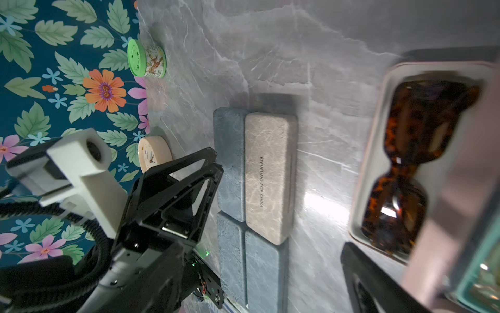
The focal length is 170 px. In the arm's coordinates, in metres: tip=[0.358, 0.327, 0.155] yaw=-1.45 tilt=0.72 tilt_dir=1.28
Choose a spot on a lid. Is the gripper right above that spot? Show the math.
Lid: pixel (136, 54)
Going straight down, the gripper lands at: (333, 181)
Error right in the image ≈ -0.383 m
Error up in the image ≈ 0.182 m
Image right, in the arm's axes = (cos(yaw), sin(yaw)) = (cos(-1.45), sin(-1.45)) = (0.121, -0.993)
Image up, in the arm's axes = (-sin(yaw), cos(yaw)) = (0.993, 0.121)
Move = error right × image right + error up × image up = -0.383 × (0.121, -0.993) + 0.182 × (0.993, 0.121) = (0.134, 0.402) m
Target = tip + move = (0.358, 0.327) + (0.134, 0.402) = (0.492, 0.729) m
Distance to move = √(0.134² + 0.402²) = 0.424 m
Lined up (within 0.02 m)? 0.424 ≥ 0.02, so no
